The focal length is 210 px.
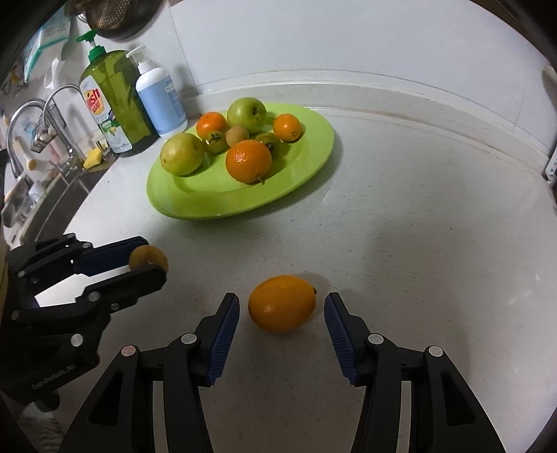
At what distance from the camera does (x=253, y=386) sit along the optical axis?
4.20 inches

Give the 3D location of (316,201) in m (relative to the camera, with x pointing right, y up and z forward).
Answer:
(0.030, 0.032, 0.178)

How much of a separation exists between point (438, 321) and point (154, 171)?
1.039ft

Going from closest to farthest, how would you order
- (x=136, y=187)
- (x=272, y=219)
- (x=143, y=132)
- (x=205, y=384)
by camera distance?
(x=205, y=384), (x=272, y=219), (x=136, y=187), (x=143, y=132)

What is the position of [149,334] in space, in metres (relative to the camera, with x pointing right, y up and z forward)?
(-0.102, -0.074, 0.132)

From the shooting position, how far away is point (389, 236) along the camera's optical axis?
0.149 meters

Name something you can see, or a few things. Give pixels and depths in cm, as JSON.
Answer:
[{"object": "counter", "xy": [418, 244], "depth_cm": 14.1}]

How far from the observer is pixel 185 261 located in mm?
164

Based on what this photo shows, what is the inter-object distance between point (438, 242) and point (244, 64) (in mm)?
357

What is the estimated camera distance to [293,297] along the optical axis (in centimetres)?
10.9

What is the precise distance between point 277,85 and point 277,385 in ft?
1.189

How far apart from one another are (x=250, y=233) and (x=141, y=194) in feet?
0.586

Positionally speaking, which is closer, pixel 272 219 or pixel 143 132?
pixel 272 219

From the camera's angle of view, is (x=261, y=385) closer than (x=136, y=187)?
Yes

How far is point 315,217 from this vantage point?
0.169 metres

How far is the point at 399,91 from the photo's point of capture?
21.8 centimetres

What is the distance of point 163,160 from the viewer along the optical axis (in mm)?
193

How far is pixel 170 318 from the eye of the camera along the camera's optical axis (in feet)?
0.453
